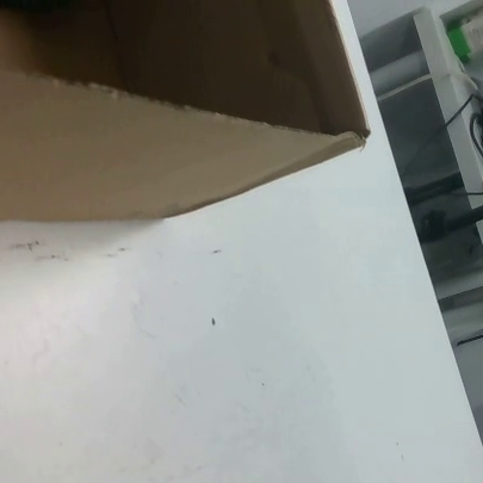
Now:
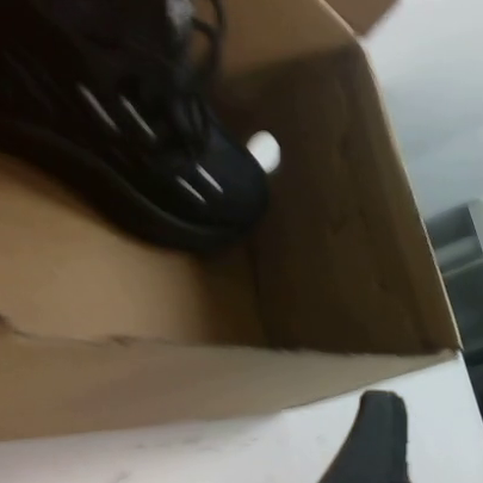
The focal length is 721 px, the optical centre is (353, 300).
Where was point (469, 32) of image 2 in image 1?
out of view
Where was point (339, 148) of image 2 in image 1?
out of view
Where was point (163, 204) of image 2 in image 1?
out of view
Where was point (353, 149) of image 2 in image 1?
out of view
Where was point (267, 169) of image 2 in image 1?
out of view
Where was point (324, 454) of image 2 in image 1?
[221, 270]
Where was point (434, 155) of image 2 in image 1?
out of view
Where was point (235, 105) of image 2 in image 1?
out of view
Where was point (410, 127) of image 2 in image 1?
out of view
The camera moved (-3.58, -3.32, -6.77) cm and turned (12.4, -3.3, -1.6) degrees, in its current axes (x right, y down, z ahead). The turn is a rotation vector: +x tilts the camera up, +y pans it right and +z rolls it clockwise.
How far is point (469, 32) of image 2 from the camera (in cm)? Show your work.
In image 1: out of view, so can't triangulate
Estimated depth ≈ 98.0 cm
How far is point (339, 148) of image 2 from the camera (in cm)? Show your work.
In image 1: out of view, so can't triangulate
Estimated depth ≈ 47.1 cm
